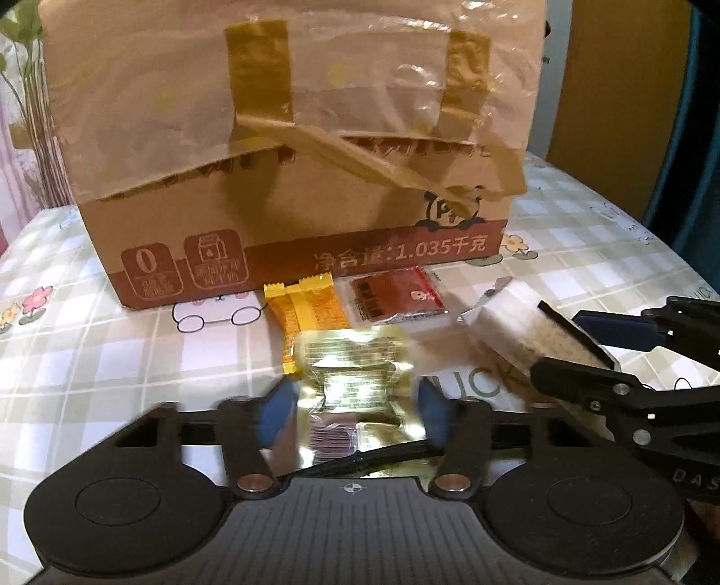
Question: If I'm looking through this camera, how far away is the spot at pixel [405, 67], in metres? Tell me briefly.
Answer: Approximately 0.136 meters.

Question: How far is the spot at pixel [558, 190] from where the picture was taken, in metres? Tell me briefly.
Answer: Around 0.372 meters.

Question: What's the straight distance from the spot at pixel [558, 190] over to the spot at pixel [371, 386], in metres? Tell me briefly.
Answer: Close to 0.396 meters.

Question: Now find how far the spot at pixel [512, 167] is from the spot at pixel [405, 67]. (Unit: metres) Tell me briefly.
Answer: Somewhere around 0.073 meters.

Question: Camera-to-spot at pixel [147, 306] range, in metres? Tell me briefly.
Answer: Somewhere near 0.196 meters.

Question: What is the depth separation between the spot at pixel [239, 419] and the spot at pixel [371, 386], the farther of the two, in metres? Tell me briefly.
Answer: The gap is 0.066 meters.

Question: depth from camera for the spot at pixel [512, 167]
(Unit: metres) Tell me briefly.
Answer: Close to 0.144 meters.

